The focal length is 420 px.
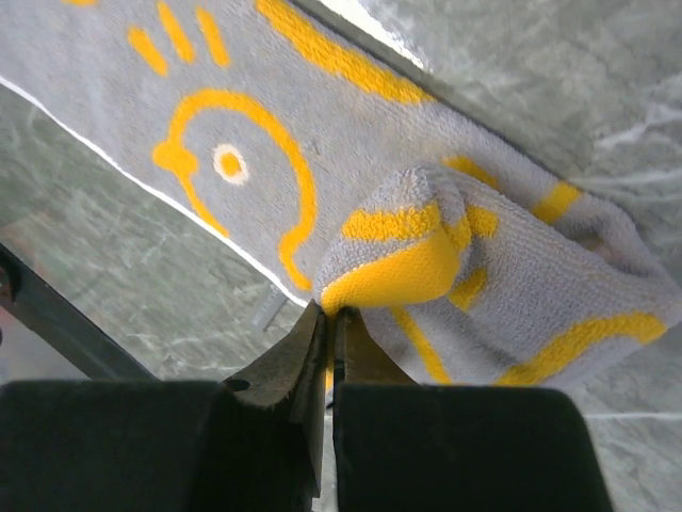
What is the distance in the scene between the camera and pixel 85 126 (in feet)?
0.71

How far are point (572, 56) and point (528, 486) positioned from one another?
4.78 inches

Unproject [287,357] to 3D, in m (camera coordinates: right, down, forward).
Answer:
(-0.013, 0.022, 0.090)

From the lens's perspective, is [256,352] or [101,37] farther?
[256,352]

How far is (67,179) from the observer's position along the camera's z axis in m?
0.27

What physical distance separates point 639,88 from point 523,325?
80 mm

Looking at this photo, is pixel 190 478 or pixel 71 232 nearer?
pixel 190 478

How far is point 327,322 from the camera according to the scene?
11.9 cm

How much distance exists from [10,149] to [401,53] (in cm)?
28.7

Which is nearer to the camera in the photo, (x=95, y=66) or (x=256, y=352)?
(x=95, y=66)

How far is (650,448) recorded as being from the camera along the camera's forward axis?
0.18 metres

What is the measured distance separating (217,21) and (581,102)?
0.409ft

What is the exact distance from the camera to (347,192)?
0.539 ft

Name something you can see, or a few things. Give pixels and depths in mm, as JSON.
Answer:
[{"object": "towel", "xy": [426, 256], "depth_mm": 125}]

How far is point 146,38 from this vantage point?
16.7 cm

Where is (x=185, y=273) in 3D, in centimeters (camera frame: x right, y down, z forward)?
(-10.3, 1.2, 26.4)

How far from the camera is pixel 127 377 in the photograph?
1.350 ft

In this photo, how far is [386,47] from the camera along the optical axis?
135mm
